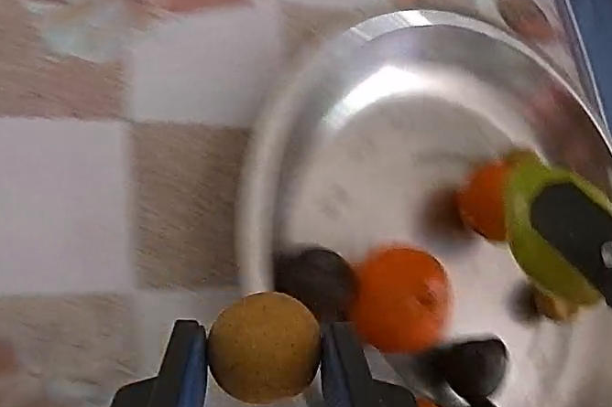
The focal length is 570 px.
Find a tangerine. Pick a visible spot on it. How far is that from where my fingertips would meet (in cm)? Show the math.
Where the fingertips would meet: pixel (255, 335), depth ≈ 13.1 cm
Tangerine: pixel (402, 302), depth ≈ 18.7 cm
Forward = object depth - fingertip depth = 18.7 - 13.1 = 5.6 cm
Right of the fingertips ≈ 5.0 cm
Down from the fingertips ≈ 0.4 cm
Straight-line distance = sqrt(forward^2 + right^2 + down^2) = sqrt(5.6^2 + 5.0^2 + 0.4^2) = 7.5 cm
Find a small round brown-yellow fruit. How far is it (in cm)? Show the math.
Location: (265, 338)
Edges: (261, 293), (266, 402)
Apparent size = sqrt((266 - 261)^2 + (402 - 293)^2) = 109 px
True size ≈ 2.4 cm
Depth = focal length * true size / apparent size = 570 * 2.4 / 109 = 12.6 cm
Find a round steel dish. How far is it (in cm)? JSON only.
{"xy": [372, 133], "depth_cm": 23.9}
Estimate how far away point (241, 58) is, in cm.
22.6
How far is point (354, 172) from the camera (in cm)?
23.0
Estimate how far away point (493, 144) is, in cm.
26.8
